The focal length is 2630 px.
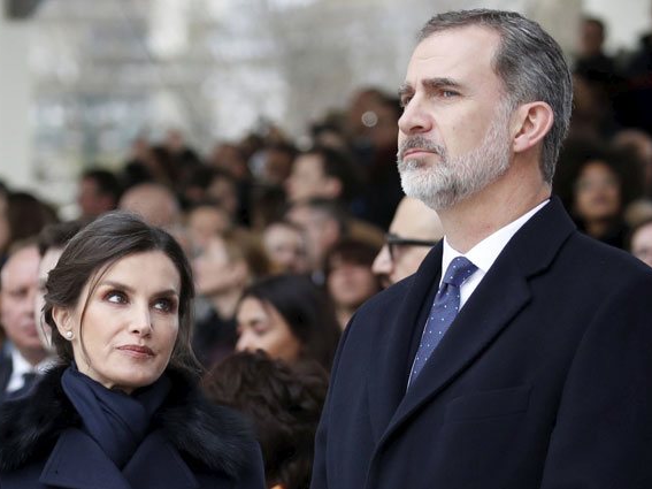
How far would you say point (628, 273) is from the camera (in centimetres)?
603

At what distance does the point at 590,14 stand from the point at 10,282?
1708cm

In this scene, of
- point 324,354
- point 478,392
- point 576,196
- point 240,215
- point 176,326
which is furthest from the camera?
point 240,215

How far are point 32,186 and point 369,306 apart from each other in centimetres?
2874

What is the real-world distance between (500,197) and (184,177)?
19315mm

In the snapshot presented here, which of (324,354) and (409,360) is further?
(324,354)

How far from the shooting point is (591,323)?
19.5 feet

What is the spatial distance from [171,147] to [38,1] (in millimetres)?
2744

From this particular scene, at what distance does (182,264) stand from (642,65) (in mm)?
14976

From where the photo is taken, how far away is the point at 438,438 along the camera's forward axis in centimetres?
609

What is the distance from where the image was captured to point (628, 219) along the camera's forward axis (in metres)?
16.3

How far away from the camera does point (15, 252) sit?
12614mm

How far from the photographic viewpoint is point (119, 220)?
7671mm

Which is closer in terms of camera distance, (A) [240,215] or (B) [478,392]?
(B) [478,392]

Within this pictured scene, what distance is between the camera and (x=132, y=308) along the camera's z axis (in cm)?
734

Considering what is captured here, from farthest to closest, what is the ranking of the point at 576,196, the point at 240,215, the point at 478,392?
the point at 240,215 > the point at 576,196 > the point at 478,392

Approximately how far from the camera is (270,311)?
1209cm

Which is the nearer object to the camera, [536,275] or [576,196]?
[536,275]

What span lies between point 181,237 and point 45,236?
5.77m

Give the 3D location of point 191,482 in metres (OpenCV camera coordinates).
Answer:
(-0.37, 0.66, 7.27)

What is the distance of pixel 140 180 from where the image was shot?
25576 millimetres

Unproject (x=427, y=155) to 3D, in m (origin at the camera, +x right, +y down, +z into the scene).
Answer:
(0.25, -0.22, 6.47)

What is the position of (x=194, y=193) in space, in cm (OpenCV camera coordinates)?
(-119, -46, 2381)
